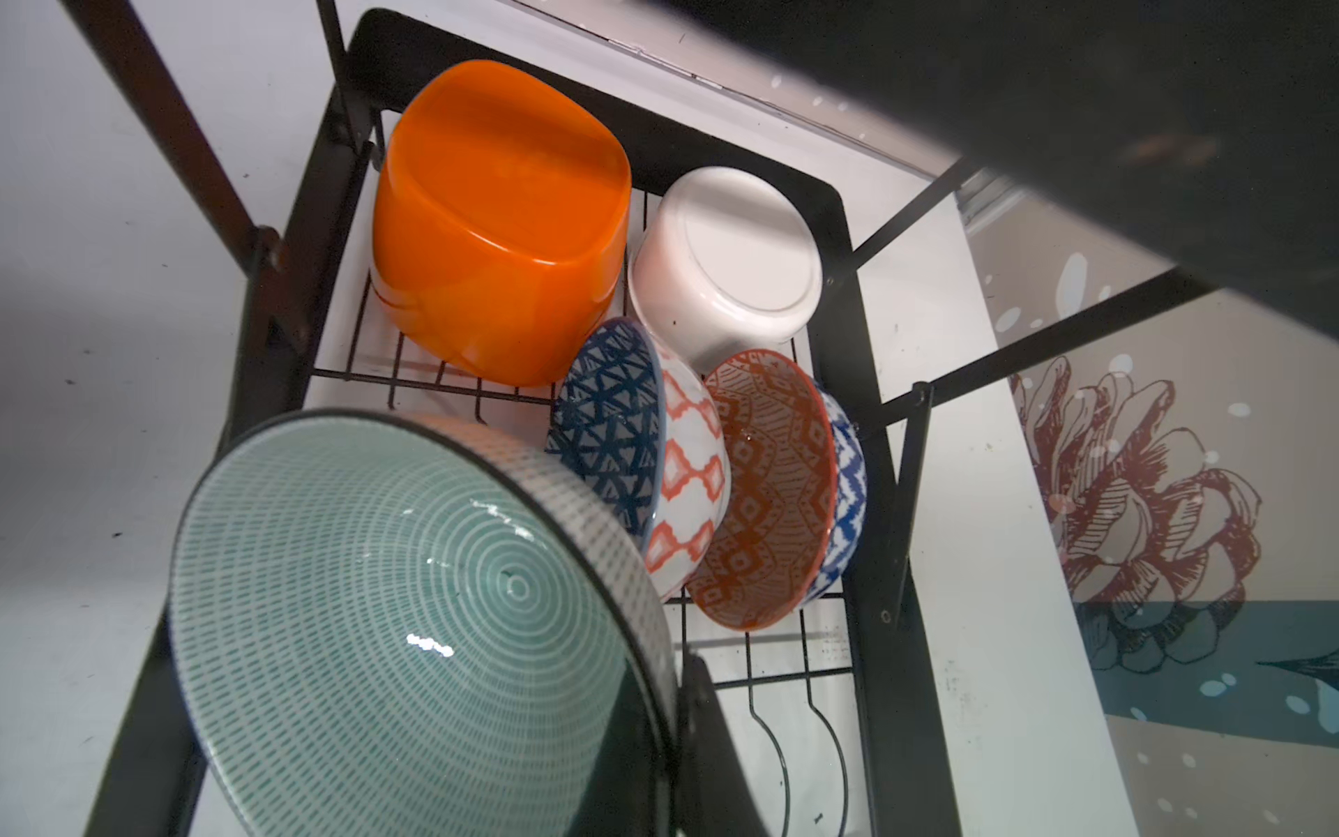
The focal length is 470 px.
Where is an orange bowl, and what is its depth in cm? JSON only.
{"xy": [504, 190], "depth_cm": 17.4}
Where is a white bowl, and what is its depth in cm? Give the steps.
Position in the image: (727, 268)
Endpoints: (657, 215), (798, 330)
Apparent size = √((798 - 657)² + (330 - 215)²) = 182 px
Physical size ≈ 9.2 cm
Distance from the camera = focal length × physical size / apparent size = 470 × 9.2 / 182 = 23.8 cm
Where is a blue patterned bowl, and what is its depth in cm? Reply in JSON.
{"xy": [848, 521], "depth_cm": 17.4}
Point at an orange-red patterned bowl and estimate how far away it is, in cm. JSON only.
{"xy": [792, 448], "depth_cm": 24.5}
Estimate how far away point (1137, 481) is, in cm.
41.1
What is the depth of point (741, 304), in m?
0.24
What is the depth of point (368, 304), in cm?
24.0
